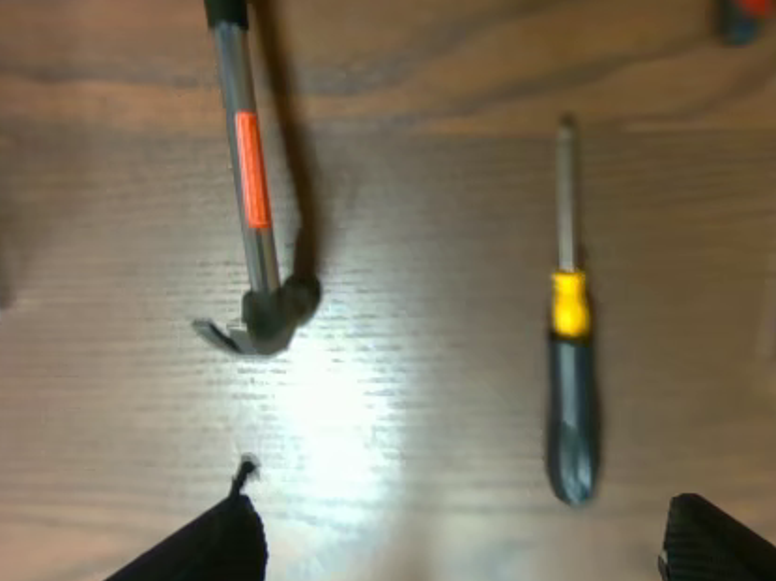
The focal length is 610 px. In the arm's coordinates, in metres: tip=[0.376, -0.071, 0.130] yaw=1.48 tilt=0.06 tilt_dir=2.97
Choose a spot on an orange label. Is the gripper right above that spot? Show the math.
Orange label: at (255, 202)
Going straight down, the gripper lands at: (460, 278)
Gap right in the picture ≈ -0.063 m
Gap up in the picture ≈ 0.033 m
Picture right, in the arm's axes = (cos(yaw), sin(yaw)) = (cos(1.48), sin(1.48)) = (0.091, 0.996)
Picture up, in the arm's axes = (-sin(yaw), cos(yaw)) = (-0.996, 0.091)
Move = gap right × picture right + gap up × picture up = -0.063 × (0.091, 0.996) + 0.033 × (-0.996, 0.091) = (-0.039, -0.060) m
Goal = tip + move = (0.376, -0.071) + (-0.039, -0.060) = (0.337, -0.131) m
Distance to move = √((-0.039)² + (-0.060)²) = 0.072 m
Lined up (within 0.02 m)? 0.072 ≥ 0.02, so no
